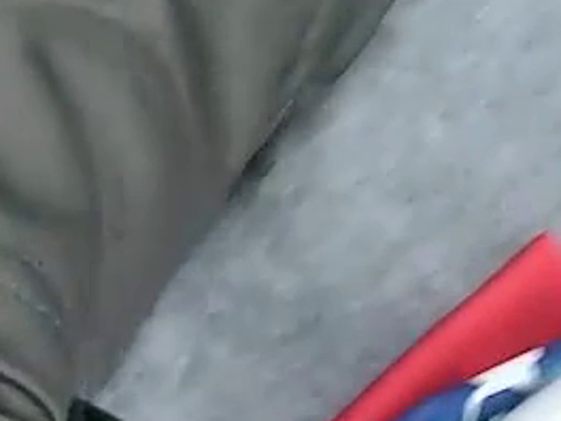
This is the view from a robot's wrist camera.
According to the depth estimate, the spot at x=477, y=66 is 29.6 cm from the camera.
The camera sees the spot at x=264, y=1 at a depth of 25.8 cm.
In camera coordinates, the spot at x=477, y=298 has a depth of 29.6 cm.
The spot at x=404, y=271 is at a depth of 29.6 cm.
